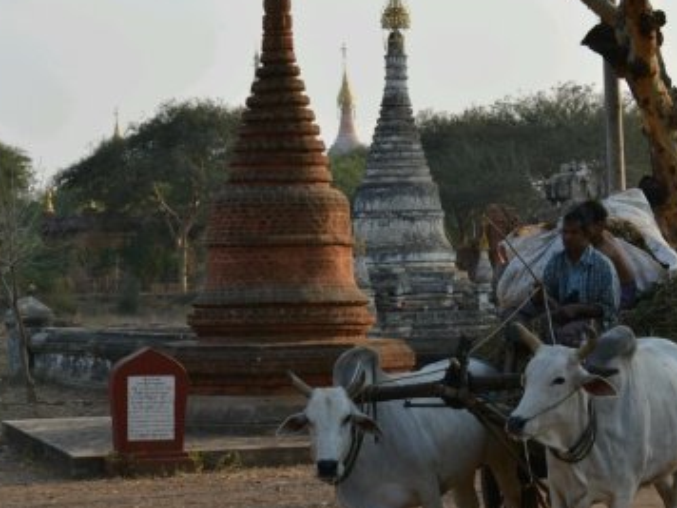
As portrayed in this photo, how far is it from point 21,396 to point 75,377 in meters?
1.48

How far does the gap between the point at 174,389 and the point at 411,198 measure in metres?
25.9

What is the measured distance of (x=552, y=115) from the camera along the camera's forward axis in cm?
5959

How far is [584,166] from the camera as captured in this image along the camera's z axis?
14372 mm

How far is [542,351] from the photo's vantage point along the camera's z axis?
7.98 metres

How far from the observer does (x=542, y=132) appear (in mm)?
58955

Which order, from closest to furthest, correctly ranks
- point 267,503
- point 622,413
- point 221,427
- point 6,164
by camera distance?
point 622,413, point 267,503, point 221,427, point 6,164

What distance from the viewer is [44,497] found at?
14109 mm

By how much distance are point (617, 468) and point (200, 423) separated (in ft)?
31.2

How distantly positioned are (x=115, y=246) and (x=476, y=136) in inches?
513

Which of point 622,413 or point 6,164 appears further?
point 6,164

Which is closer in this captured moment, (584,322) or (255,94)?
(584,322)

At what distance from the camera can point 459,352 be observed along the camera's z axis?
8613 millimetres

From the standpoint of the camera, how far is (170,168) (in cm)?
5510

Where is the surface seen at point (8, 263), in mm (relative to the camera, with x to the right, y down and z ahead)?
(-5874, 170, 30555)

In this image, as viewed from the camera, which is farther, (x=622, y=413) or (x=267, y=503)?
(x=267, y=503)

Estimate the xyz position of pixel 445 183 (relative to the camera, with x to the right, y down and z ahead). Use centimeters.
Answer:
(358, -235, 5757)

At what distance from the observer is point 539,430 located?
7.84m

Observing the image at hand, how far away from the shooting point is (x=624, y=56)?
14.9m

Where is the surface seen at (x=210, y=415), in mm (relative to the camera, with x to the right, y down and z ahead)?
(-1288, 1623, 17276)

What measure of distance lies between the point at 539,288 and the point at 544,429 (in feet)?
5.06

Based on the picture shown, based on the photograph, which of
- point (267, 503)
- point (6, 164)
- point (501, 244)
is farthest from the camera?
point (6, 164)

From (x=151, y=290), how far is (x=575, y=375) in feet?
166
